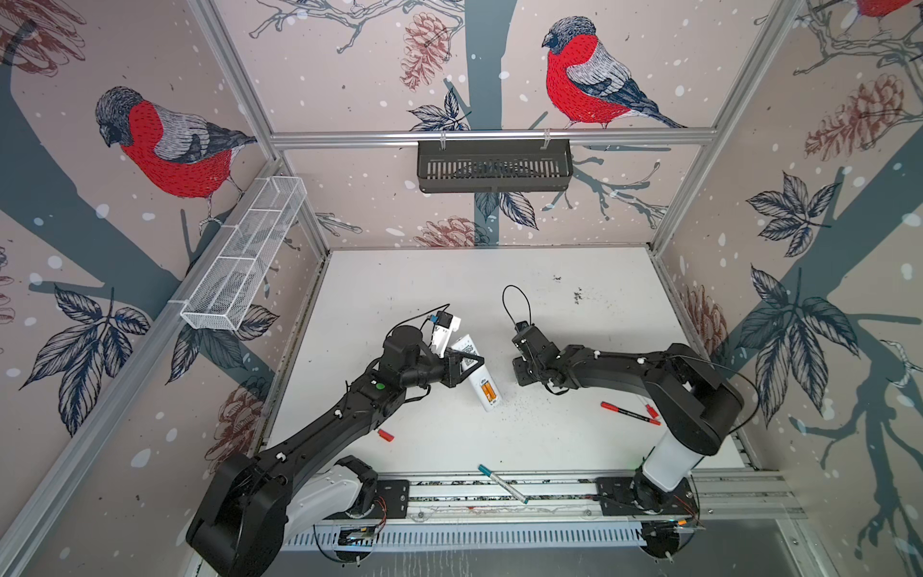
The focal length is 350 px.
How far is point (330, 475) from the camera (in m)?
0.61
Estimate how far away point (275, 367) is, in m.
1.01
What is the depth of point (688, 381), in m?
0.53
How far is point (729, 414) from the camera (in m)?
0.47
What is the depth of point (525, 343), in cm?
75.4
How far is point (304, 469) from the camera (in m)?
0.46
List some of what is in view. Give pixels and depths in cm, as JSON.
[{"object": "teal capped pen", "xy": [487, 472], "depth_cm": 77.8}]
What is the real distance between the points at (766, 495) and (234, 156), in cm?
144.3
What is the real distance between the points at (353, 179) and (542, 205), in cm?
62.0
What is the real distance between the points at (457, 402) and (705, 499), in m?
0.57
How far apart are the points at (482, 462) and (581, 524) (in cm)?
23.2
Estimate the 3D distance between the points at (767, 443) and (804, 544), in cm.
18.7
